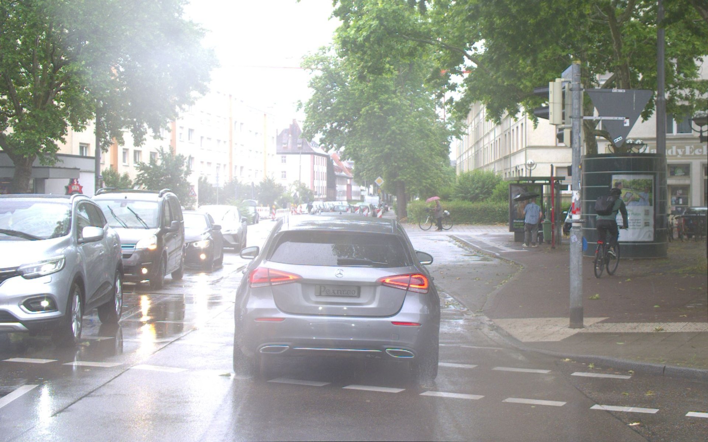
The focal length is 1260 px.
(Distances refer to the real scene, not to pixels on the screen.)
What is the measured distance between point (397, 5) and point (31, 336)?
1111 inches

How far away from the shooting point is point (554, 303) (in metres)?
20.2

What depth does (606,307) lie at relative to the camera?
63.8 ft

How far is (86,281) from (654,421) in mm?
6027

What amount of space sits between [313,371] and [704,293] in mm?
13771

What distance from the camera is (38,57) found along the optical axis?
67769mm

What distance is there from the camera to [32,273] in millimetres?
12498

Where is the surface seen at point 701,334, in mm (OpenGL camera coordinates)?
(4266, -1429, -15397)

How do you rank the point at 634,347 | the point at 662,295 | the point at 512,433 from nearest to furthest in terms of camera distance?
the point at 512,433 → the point at 634,347 → the point at 662,295

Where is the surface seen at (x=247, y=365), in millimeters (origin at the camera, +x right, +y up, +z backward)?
(-829, -1178, -10020)

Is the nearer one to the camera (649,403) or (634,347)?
(649,403)

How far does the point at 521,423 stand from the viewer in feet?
31.2

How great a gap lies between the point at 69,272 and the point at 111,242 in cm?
118

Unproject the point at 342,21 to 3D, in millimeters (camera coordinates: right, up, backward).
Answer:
(-305, 6624, -43267)

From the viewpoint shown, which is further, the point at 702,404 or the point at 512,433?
the point at 702,404

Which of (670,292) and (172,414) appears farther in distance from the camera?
(670,292)

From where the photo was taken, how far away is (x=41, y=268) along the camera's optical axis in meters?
12.5

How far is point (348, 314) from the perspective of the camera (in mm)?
10173

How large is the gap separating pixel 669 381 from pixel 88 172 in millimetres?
60001

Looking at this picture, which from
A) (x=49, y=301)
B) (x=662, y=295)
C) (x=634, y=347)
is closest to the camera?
(x=49, y=301)

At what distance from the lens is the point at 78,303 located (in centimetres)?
1265

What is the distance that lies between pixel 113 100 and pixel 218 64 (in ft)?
26.5

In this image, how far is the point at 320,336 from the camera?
9965 mm
